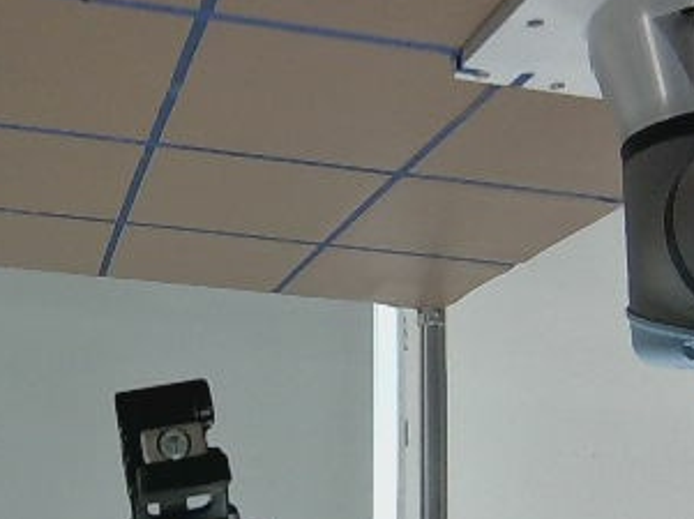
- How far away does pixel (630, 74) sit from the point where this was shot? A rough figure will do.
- 707 mm
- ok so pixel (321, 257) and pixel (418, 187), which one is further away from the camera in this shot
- pixel (321, 257)
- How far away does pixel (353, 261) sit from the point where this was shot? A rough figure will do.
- 1317 mm
